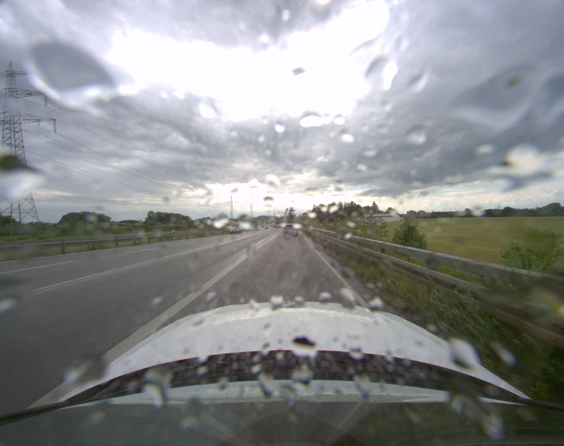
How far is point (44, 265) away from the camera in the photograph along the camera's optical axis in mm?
8593

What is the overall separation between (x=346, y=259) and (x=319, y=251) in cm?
289

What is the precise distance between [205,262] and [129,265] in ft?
9.48

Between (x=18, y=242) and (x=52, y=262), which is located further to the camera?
(x=18, y=242)

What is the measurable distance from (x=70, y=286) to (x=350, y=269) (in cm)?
773

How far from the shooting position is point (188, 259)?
9632mm

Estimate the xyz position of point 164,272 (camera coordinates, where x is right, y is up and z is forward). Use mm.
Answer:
(-3823, -1582, 6618)

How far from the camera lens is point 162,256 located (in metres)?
10.7

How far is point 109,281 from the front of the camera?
5785 millimetres

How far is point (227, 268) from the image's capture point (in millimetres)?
7117

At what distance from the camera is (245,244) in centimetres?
1626

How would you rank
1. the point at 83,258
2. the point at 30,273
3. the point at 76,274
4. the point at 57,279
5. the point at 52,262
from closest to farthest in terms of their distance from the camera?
the point at 57,279, the point at 76,274, the point at 30,273, the point at 52,262, the point at 83,258

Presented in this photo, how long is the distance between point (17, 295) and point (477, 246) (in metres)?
48.6

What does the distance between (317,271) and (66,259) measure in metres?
12.0

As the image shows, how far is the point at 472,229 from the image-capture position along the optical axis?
256ft

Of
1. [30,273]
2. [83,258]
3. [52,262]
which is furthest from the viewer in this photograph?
[83,258]

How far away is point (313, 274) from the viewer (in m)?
6.06

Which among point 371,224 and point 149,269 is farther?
point 371,224

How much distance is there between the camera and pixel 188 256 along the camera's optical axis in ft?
33.5

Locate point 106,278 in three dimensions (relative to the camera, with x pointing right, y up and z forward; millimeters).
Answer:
(-5217, -1623, 6120)

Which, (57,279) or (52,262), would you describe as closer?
(57,279)

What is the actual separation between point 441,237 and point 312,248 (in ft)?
170

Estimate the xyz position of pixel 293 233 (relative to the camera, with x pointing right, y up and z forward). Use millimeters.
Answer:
(825, -1367, 23757)
